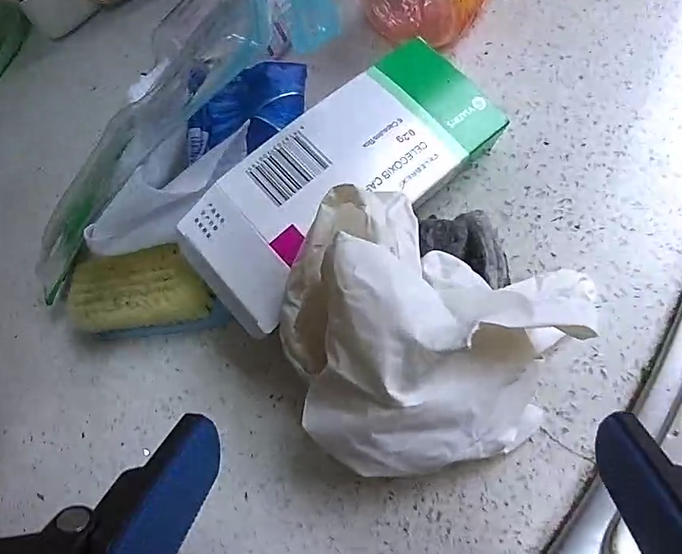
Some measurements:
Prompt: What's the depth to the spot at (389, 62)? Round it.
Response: Depth: 7 in.

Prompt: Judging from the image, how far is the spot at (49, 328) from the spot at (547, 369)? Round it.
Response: approx 10 in

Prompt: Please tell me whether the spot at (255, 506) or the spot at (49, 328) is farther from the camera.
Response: That would be the spot at (49, 328).

